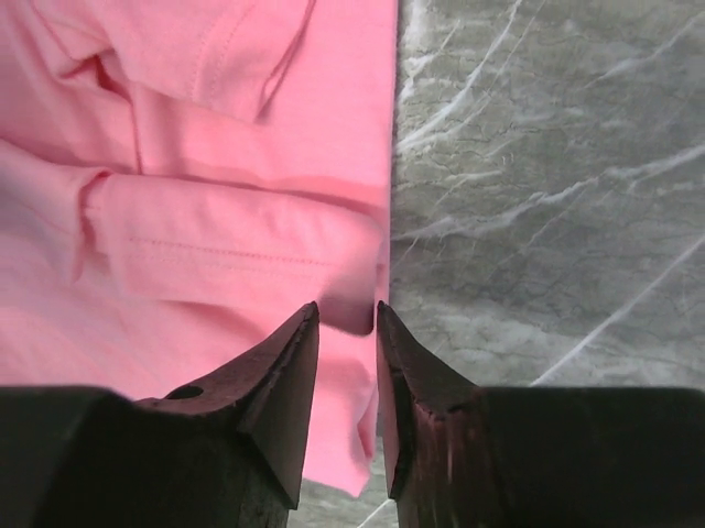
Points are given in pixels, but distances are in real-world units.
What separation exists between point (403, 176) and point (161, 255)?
94 millimetres

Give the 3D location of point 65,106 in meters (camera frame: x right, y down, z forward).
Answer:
(-0.110, -0.058, 0.159)

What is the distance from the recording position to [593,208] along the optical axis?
15.2 cm

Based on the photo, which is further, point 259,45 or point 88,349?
point 88,349

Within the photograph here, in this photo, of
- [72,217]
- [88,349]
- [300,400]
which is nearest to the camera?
[300,400]

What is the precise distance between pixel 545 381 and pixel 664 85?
0.119m

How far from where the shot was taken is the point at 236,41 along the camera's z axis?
13.6 centimetres

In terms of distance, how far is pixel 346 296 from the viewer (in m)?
0.161

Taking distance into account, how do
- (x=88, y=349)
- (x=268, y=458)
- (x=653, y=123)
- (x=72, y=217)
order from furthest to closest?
(x=88, y=349) → (x=72, y=217) → (x=653, y=123) → (x=268, y=458)

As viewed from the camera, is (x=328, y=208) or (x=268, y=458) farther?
(x=328, y=208)

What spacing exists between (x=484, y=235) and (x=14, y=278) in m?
0.212

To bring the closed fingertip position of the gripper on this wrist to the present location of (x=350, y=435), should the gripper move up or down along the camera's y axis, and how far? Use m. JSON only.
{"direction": "down", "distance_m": 0.053}

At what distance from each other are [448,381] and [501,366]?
0.372ft

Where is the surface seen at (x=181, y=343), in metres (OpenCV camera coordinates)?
(-0.078, 0.035, 0.187)

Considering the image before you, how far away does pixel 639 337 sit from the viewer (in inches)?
6.61

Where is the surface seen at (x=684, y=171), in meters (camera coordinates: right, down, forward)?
(0.107, -0.030, 0.141)

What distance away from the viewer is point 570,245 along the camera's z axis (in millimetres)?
159

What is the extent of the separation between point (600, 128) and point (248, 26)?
11.8cm

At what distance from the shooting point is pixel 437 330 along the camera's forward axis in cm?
18.4

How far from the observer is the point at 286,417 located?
9.4 centimetres

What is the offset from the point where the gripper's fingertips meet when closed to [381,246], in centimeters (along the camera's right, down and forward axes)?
(1.3, -2.4, 1.6)

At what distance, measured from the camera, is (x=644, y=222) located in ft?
0.493

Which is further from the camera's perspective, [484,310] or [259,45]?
[484,310]

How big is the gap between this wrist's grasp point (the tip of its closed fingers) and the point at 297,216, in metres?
0.039

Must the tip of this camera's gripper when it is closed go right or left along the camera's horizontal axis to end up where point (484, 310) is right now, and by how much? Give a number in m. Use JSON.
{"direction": "right", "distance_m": 0.055}

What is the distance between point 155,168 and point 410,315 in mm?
117

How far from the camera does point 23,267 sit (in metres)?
0.195
